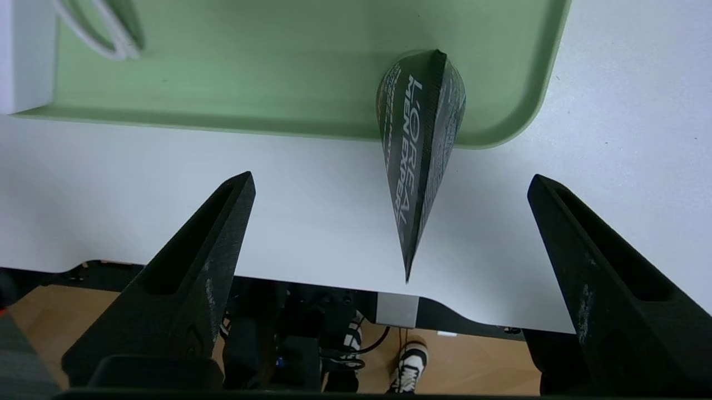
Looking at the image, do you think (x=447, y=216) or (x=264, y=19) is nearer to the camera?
(x=264, y=19)

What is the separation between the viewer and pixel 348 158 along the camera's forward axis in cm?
25.0

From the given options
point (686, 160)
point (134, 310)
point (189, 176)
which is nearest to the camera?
point (134, 310)

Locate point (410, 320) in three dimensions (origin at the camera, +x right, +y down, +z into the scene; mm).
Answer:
(66, 148, 463)

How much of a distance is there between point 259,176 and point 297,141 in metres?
0.041

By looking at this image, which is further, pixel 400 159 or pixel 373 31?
pixel 373 31

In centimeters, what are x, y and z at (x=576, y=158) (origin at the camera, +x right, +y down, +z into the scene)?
(13.9, -2.9, 22.9)

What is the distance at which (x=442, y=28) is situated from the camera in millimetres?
205

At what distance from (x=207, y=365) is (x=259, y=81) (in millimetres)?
204

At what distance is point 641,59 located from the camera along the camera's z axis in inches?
7.85

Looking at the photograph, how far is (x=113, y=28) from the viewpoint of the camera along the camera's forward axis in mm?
214

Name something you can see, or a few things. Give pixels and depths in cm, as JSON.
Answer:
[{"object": "tube", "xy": [423, 145], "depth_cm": 12.2}]

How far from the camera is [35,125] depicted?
272 millimetres

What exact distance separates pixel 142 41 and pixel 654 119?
1.045ft

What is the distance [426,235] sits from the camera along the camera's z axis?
0.272 meters

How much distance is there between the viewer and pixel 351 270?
298 millimetres

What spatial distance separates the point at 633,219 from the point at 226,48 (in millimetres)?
290

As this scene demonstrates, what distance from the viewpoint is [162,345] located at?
6.7cm
